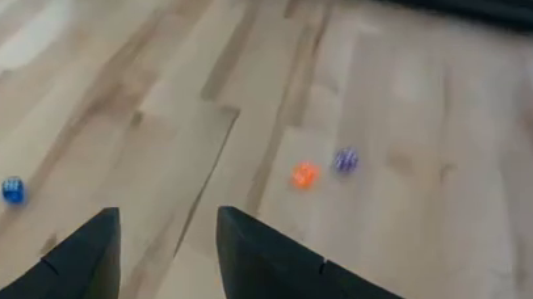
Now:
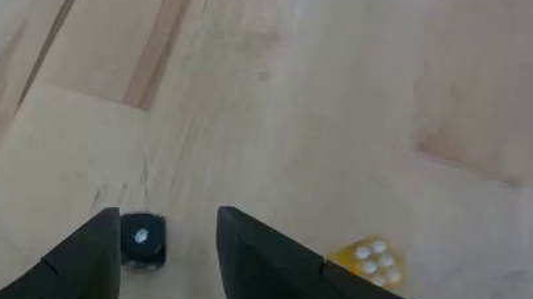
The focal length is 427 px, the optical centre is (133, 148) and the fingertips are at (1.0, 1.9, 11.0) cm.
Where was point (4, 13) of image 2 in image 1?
[163, 206]
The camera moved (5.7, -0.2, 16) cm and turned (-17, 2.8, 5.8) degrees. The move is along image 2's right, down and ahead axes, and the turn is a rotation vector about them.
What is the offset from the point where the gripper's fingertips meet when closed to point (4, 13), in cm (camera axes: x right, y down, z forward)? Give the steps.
Same point in image 1: (163, 206)
Lens distortion: small
Without the rotation = (163, 206) rotated by (17, -2.8, -5.8) degrees = (141, 76)
Shift in x = 141 − 4 = 137 px
Pixels from centre = 141 − 133 = 8 px
Depth = (focal length × move right − pixels from centre × move ahead) / shift = (427 × 5.7 − 8 × 16) / 137 = (2433.9 − 128) / 137 = 2305.9 / 137 = 16.8 cm
Right of the camera = (x − centre x) × depth / focal length = (4 − 133) × 16.8 / 427 = -5.1 cm
Down from the camera = (y − centre y) × depth / focal length = (13 − 148) × 16.8 / 427 = -5.3 cm
Offset = (right, down, depth) − fingertips = (-5.1, -5.3, 16.8) − (1.0, 1.9, 11.0) = (-6.1, -7.2, 5.8) cm
Is that point where the fingertips would close? no
